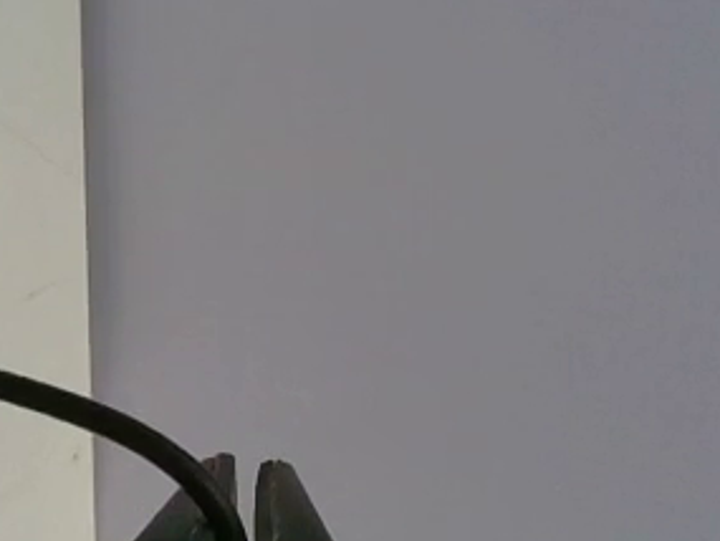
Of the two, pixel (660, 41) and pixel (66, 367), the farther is pixel (66, 367).
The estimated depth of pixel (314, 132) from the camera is 26.2 in.
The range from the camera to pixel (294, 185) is 26.6 in.
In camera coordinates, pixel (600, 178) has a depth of 24.1 in.
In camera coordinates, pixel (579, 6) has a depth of 23.9 in.
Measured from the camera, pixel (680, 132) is 23.5 in away.
